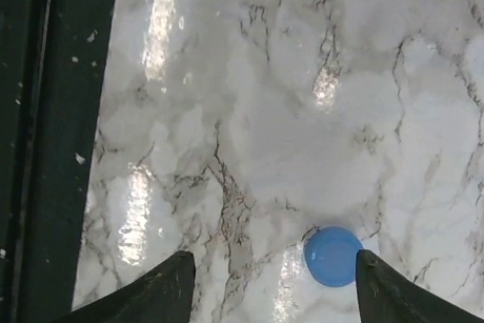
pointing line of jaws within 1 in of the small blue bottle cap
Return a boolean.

false

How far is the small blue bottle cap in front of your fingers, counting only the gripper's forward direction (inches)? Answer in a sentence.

The along-axis distance from the fingertips to the small blue bottle cap works out to 1.8 in.

